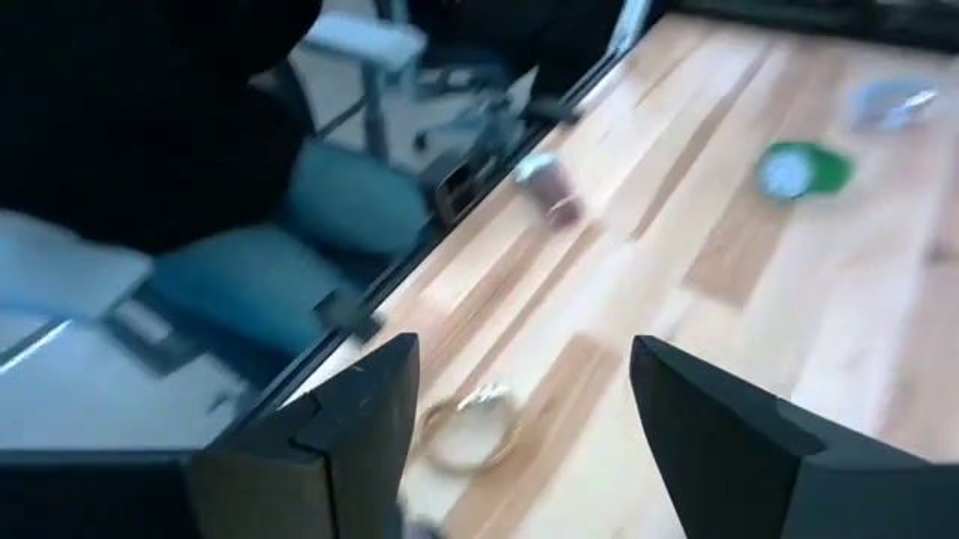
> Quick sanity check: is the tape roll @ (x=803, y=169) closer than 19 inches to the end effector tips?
yes
